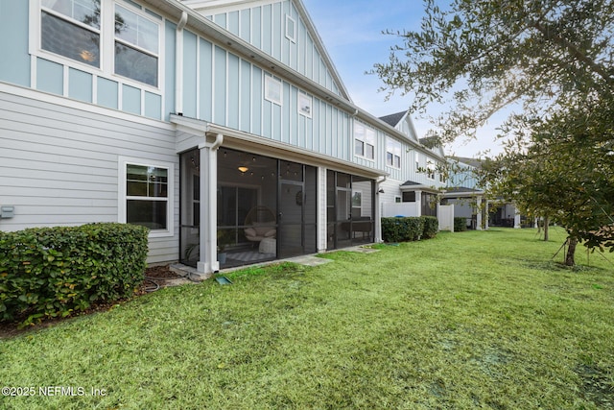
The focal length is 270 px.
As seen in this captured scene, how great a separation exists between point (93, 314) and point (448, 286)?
5.19m

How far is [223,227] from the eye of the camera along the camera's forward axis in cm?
546

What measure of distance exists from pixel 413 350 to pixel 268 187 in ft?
17.4

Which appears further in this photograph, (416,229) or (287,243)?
(416,229)

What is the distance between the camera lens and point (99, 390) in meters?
1.94

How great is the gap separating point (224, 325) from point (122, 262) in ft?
5.75

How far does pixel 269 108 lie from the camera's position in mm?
7934

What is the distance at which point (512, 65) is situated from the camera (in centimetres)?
198

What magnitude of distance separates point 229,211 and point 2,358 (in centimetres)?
394

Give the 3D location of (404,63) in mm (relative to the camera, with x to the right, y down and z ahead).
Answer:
(911, -1319, 2492)

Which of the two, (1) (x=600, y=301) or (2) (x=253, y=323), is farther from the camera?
(1) (x=600, y=301)

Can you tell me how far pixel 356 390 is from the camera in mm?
1938

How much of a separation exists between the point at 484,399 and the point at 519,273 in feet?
16.5

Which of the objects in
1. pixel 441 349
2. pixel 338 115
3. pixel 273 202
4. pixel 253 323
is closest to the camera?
pixel 441 349

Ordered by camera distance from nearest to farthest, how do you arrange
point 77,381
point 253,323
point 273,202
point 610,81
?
point 610,81 < point 77,381 < point 253,323 < point 273,202

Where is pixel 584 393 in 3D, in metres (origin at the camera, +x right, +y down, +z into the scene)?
(2.02, 1.37, 1.94)

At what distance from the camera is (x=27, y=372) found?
212 centimetres

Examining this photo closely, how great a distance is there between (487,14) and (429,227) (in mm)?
11518

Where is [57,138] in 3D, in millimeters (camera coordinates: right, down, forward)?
(-4269, -1131, 4551)

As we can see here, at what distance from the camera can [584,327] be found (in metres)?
3.00

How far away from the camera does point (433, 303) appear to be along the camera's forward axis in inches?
146

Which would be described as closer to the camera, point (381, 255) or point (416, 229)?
point (381, 255)

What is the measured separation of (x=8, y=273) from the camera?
274cm
